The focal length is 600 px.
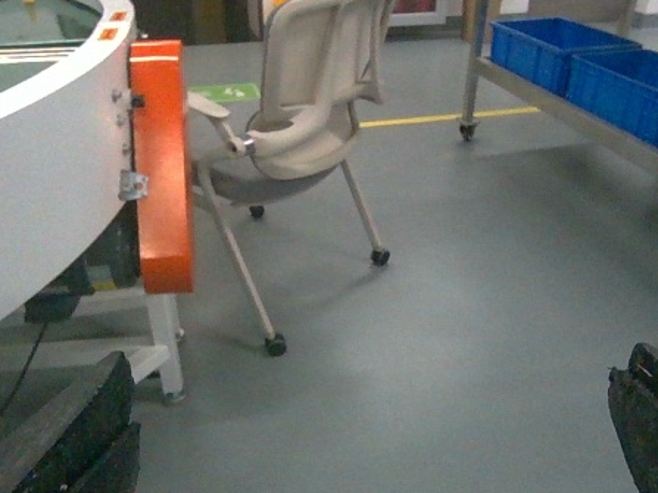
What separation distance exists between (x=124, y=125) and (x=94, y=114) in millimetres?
103

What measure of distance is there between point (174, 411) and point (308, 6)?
93.1 cm

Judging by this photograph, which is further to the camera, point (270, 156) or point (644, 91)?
point (644, 91)

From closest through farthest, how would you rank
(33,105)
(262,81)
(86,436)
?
(86,436) < (33,105) < (262,81)

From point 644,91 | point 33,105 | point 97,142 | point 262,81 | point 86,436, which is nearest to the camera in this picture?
point 86,436

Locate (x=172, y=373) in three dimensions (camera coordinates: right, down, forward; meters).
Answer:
(-0.354, 0.288, 1.362)

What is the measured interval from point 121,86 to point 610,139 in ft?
4.908

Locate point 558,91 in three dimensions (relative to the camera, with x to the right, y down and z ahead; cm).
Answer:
(80.5, -54.3, 206.8)

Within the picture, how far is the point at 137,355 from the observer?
129.1 cm

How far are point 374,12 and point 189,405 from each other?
99.1cm

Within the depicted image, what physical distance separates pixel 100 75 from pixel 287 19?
15.82 inches

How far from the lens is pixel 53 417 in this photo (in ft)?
0.276

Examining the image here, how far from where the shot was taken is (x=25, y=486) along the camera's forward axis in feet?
0.233

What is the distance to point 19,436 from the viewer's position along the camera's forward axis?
83 millimetres

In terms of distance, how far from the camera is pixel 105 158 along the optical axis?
34.67 inches

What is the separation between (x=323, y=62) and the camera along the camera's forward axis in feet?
4.079

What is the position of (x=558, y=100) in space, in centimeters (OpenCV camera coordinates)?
(79.0, -50.3, 203.2)

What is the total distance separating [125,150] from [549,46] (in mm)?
1645

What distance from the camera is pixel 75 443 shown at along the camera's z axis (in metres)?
0.081

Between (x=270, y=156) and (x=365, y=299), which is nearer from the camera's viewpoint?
(x=270, y=156)

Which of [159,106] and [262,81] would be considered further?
[262,81]

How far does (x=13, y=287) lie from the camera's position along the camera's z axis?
732 millimetres

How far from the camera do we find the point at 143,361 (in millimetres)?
1283
